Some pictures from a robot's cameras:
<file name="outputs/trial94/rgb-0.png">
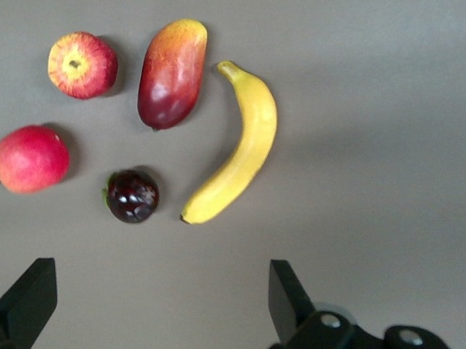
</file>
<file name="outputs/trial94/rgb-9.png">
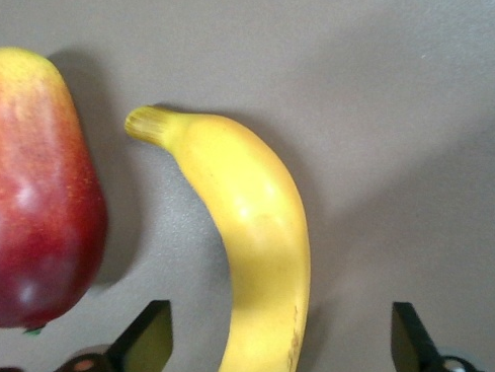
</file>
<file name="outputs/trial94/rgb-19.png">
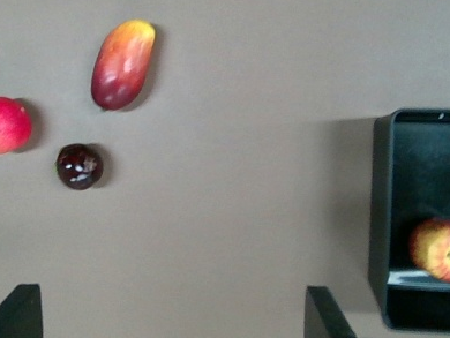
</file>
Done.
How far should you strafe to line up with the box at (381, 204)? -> 21.5 cm right
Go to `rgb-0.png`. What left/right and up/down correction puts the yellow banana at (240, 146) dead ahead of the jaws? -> 7.1 cm right; 3.6 cm up
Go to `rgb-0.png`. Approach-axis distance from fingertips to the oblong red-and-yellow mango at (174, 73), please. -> about 21.3 cm
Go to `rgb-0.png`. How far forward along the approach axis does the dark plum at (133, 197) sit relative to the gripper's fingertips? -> about 22.9 cm
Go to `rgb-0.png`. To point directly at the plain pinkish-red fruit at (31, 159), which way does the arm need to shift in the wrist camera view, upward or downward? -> up
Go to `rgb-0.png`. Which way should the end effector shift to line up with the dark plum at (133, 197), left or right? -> left
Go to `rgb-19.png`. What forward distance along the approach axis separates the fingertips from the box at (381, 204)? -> about 34.2 cm
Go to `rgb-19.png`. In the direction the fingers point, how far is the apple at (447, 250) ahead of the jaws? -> about 33.0 cm
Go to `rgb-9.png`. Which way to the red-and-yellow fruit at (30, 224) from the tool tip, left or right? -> left
